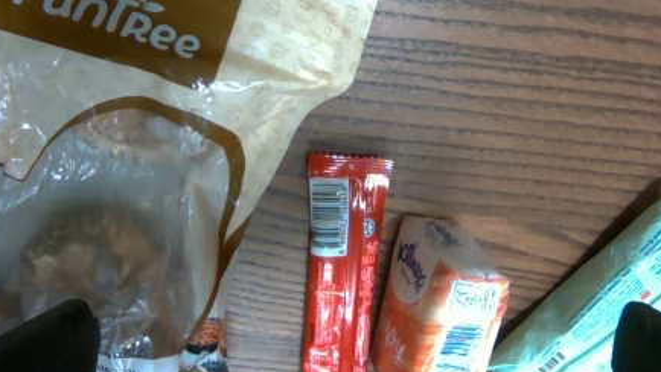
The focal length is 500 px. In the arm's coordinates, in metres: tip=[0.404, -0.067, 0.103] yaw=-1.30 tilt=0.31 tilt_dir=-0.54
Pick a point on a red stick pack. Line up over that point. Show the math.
Red stick pack: pixel (346, 177)
Where the gripper would land: (284, 172)
Offset right in the image ≈ 0.023 m
Offset up in the image ≈ -0.001 m
Image right, in the arm's axes = (cos(yaw), sin(yaw)) = (cos(-1.30), sin(-1.30)) = (0.267, -0.964)
Image up, in the arm's axes = (-sin(yaw), cos(yaw)) = (0.964, 0.267)
Move = offset right · image right + offset up · image up = 0.023 · (0.267, -0.964) + (-0.001) · (0.964, 0.267) = (0.005, -0.022) m
Target = tip + move = (0.404, -0.067) + (0.005, -0.022) = (0.409, -0.089) m
Distance to move = √(0.005² + (-0.022)²) = 0.023 m
Lined up before the move (within 0.02 m)? 0.023 ≥ 0.02, so no
